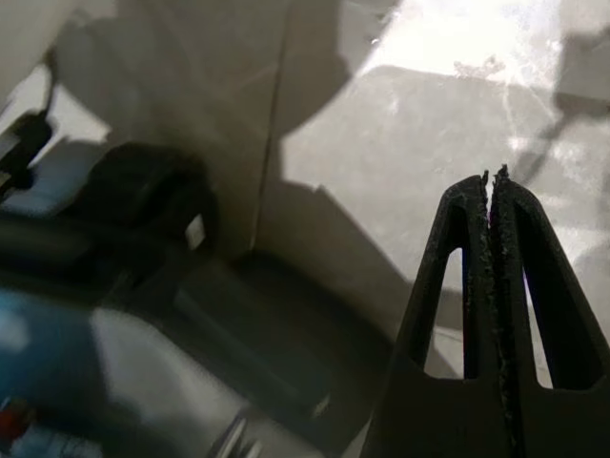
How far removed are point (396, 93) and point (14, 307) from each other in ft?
1.05

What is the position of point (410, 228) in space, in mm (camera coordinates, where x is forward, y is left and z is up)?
(559, -98, 0)

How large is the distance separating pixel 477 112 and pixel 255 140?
20.4 centimetres

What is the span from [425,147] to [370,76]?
76 mm

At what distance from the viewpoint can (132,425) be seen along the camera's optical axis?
0.45 m

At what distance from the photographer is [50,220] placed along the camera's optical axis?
0.49 m

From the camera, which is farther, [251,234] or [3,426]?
[251,234]

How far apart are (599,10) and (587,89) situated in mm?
62

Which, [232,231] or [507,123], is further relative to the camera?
[232,231]

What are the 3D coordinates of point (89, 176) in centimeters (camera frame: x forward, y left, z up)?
(54.1, 17.2, 4.2)

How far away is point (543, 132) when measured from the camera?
0.49m

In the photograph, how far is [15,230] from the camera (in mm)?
473

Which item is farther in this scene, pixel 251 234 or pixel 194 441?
pixel 251 234

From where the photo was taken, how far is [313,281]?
0.61 meters

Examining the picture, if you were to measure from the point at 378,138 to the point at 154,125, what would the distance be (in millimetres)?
216

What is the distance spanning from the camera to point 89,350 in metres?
0.44

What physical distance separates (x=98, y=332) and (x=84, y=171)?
180 millimetres

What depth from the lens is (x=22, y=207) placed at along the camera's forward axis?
508mm

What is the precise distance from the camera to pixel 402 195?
548 mm

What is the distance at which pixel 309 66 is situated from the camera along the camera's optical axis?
1.738ft

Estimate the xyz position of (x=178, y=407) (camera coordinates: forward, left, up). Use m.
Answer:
(0.434, 0.082, -0.120)
